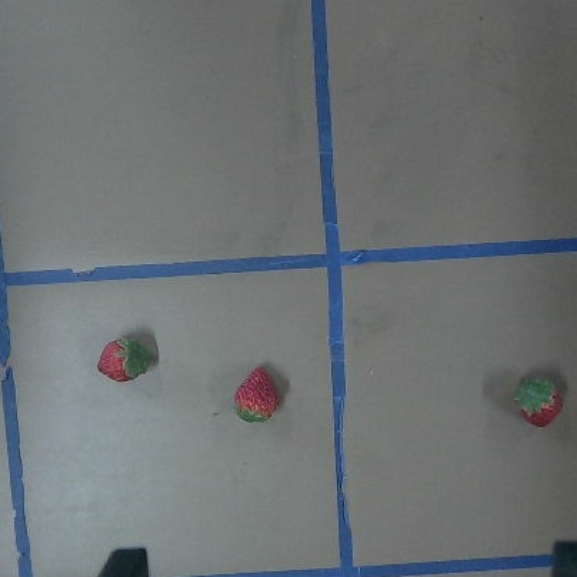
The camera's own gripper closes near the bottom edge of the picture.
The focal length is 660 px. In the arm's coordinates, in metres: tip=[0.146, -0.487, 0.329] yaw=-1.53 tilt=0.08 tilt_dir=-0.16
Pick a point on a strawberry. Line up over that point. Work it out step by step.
Strawberry: pixel (257, 397)
Where the gripper would land: (310, 388)
Offset right in the image ≈ -0.038 m
Offset up in the image ≈ -0.001 m
Image right, in the arm's axes = (cos(yaw), sin(yaw)) = (cos(-1.53), sin(-1.53)) = (0.041, -0.999)
Image up, in the arm's axes = (-sin(yaw), cos(yaw)) = (0.999, 0.041)
Move = offset right × image right + offset up × image up = -0.038 × (0.041, -0.999) + (-0.001) × (0.999, 0.041) = (-0.003, 0.038) m
New position = tip + move = (0.146, -0.487) + (-0.003, 0.038) = (0.143, -0.449) m
Distance to move = √((-0.003)² + 0.038²) = 0.038 m
Lined up to begin with (within 0.02 m)? 0.038 ≥ 0.02, so no
